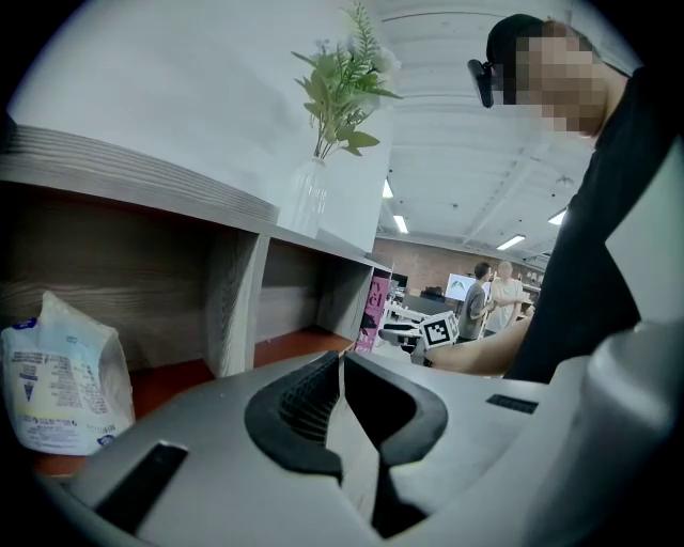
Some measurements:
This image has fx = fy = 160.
Checking: how far is pixel (451, 153) from my camera right now? -> It's roughly 58.0 in from the lens.
I'd like the distance from the camera to pixel (268, 255). -> 11.0 in from the camera.
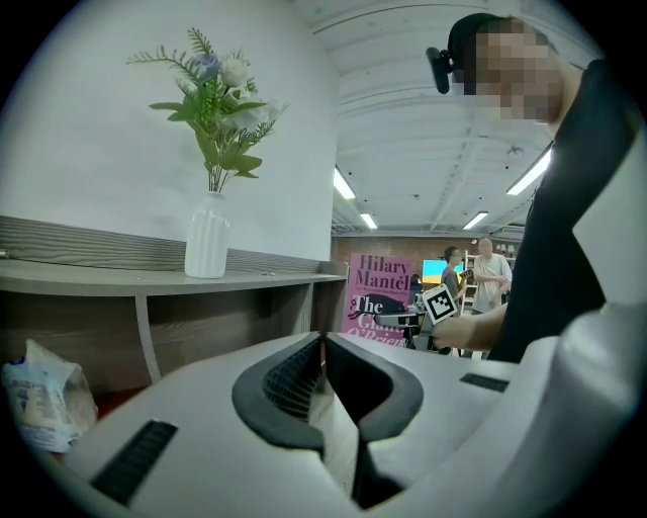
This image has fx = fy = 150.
Checking: how far is pixel (215, 189) from my camera right now? -> It's roughly 7.3 in from the lens.
I'd like the distance from the camera to pixel (434, 304). -> 11.5 in from the camera.
